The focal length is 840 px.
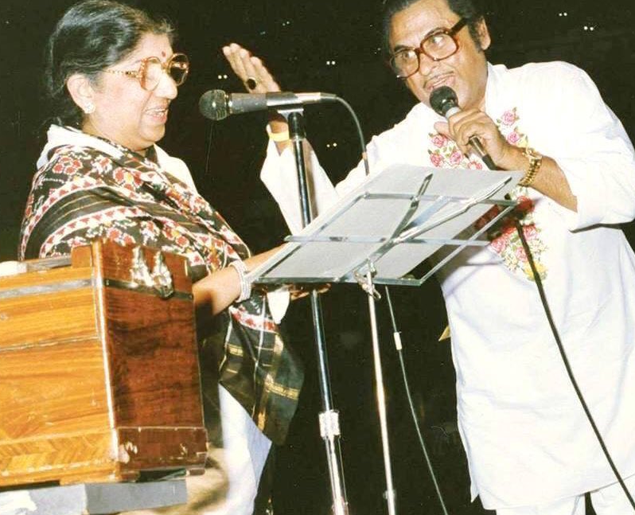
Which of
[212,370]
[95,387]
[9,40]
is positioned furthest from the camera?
[9,40]

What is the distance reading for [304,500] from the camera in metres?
4.29

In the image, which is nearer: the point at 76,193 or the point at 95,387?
the point at 95,387

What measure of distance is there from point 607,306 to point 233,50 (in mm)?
1293

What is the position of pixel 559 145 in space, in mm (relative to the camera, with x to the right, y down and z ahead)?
(720, -334, 2487)

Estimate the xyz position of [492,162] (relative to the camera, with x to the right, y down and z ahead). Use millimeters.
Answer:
(419, -227, 2007)

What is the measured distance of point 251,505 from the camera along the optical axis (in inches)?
89.3

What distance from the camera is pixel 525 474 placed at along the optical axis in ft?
8.10

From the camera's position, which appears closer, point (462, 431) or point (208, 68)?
point (462, 431)

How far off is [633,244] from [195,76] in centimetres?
277

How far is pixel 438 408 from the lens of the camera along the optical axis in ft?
14.5

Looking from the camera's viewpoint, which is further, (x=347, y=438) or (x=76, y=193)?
(x=347, y=438)

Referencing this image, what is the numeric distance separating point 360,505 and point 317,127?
206 cm

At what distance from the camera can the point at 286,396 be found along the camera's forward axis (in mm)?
2288

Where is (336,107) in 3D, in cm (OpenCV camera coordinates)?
(11, -85, 478)

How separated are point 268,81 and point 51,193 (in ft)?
2.16

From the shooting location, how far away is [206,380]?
2236 mm

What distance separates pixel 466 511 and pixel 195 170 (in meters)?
2.23

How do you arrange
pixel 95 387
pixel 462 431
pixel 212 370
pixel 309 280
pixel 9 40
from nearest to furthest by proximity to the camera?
pixel 95 387, pixel 309 280, pixel 212 370, pixel 462 431, pixel 9 40

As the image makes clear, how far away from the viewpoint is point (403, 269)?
2.11 meters

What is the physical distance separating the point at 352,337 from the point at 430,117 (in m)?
2.01

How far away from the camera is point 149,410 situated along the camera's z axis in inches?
55.5

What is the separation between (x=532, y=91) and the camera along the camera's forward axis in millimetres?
2602
